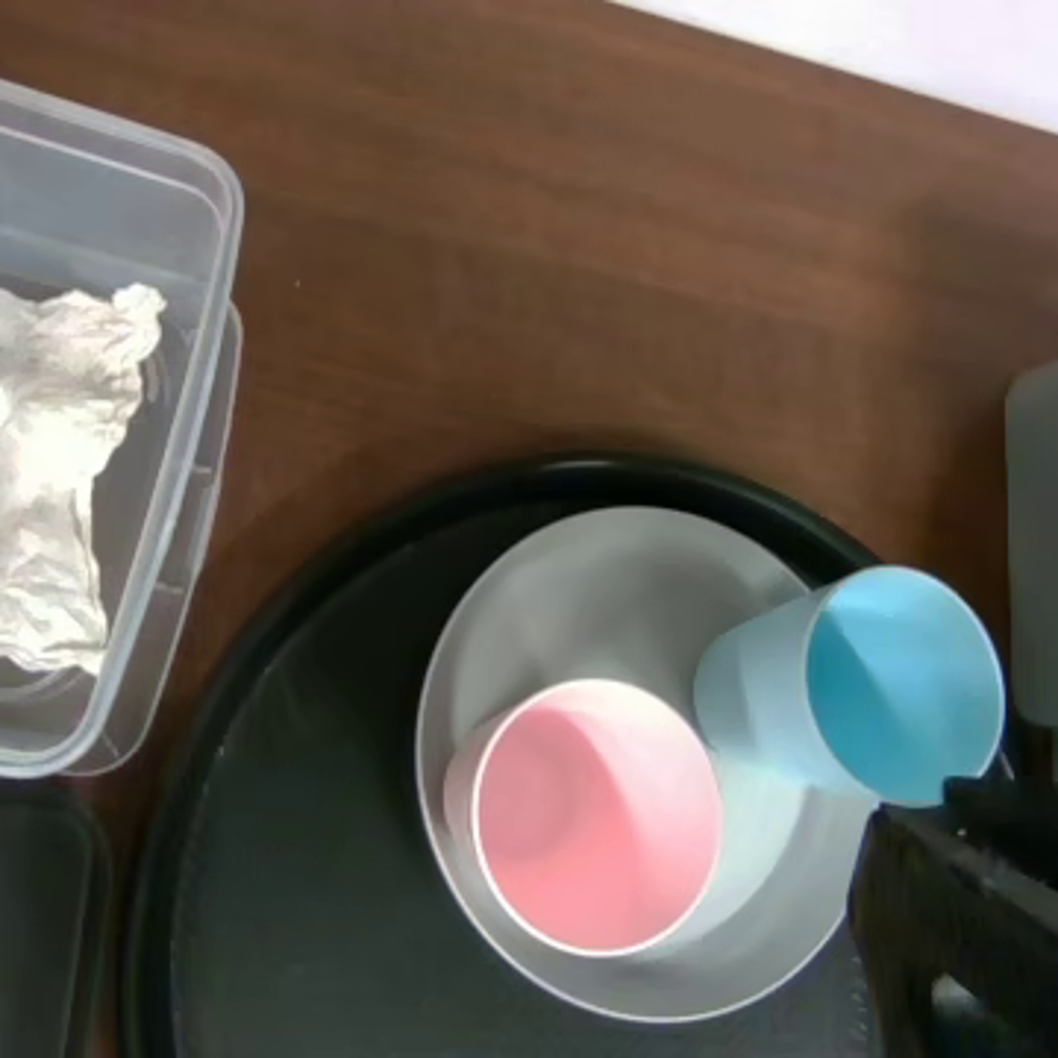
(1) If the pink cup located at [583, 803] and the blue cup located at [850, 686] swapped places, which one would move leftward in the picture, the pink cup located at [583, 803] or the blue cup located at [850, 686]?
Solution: the blue cup
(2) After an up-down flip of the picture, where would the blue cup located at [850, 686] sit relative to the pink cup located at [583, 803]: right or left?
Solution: right
